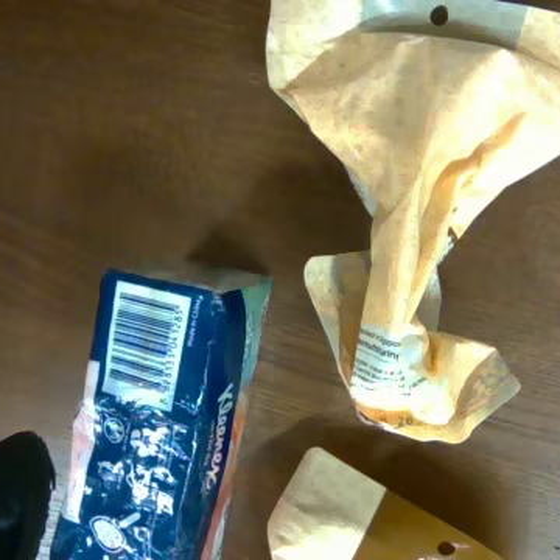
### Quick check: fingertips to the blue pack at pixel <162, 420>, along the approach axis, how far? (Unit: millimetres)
about 81 mm

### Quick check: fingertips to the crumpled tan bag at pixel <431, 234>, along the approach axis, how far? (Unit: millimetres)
about 113 mm

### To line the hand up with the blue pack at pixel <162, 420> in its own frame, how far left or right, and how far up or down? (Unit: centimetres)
left 6.2 cm, down 6.2 cm

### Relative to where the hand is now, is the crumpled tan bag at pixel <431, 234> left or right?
right

